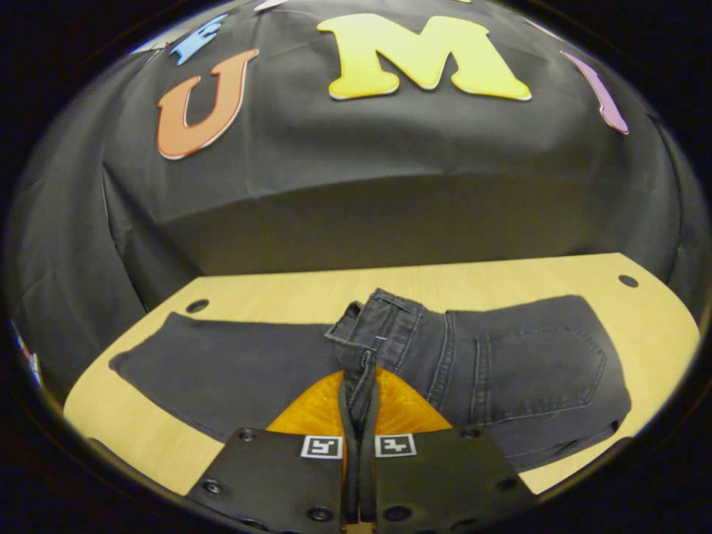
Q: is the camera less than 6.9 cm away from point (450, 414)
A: no
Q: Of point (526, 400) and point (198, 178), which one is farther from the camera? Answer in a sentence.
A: Point (198, 178) is the more distant one.
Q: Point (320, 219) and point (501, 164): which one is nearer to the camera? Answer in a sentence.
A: Point (501, 164) is closest.
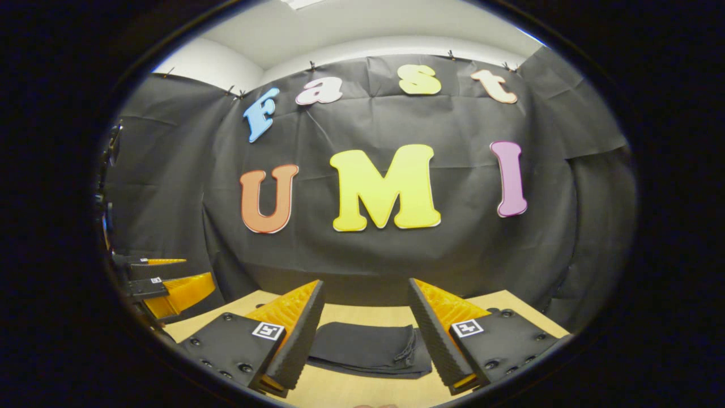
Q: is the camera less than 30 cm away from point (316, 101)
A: no
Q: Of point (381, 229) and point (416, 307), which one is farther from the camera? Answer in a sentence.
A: Point (381, 229) is the more distant one.
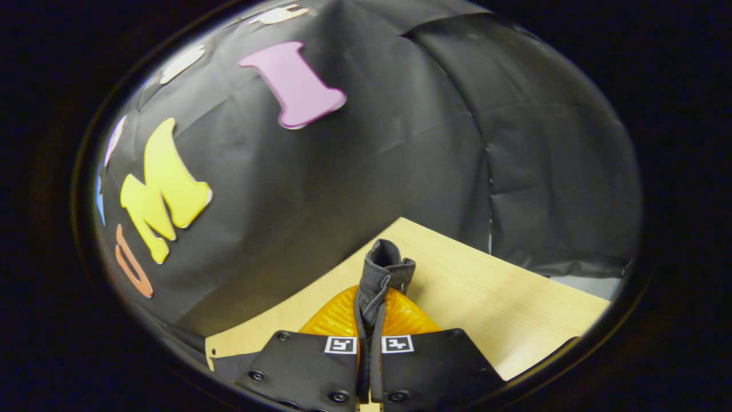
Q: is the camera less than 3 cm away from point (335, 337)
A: no
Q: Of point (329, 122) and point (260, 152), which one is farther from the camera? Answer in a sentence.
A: Point (329, 122) is the more distant one.
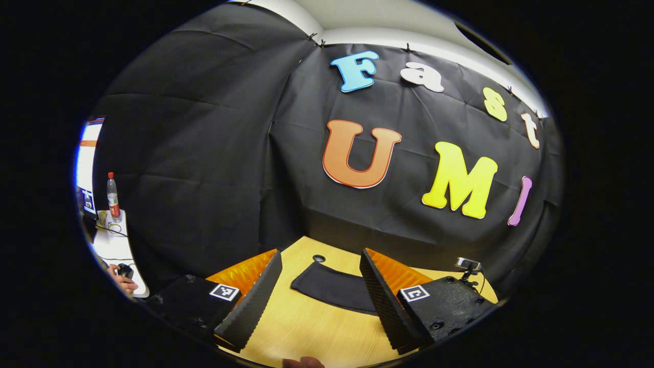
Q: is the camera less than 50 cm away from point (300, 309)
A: yes
